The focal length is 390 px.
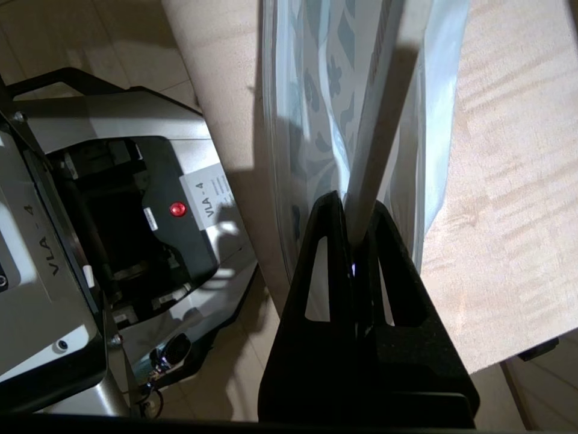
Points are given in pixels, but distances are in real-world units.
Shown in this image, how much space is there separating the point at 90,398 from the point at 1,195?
17.7 cm

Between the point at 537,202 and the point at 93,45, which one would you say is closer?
the point at 537,202

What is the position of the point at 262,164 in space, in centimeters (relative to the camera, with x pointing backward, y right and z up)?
(-20.7, -1.3, 2.8)

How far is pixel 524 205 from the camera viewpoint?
209mm

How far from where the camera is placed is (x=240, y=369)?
1.053 m

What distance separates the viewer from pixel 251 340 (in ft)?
3.435

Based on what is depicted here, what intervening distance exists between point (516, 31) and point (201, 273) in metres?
0.636

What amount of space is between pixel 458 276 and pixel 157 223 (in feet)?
2.008

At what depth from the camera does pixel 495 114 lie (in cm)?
20.5

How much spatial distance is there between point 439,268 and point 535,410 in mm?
1073

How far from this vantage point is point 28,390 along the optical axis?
33.7 centimetres

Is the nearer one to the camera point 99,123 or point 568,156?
point 568,156

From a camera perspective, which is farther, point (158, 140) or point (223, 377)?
point (223, 377)

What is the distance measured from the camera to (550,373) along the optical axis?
809mm

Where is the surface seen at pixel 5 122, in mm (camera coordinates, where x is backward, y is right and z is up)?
(-347, -241, 81)

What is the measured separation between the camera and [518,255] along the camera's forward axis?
21.0 centimetres

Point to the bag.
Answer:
(313,90)

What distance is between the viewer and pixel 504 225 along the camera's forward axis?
20.9cm

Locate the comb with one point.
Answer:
(379, 109)
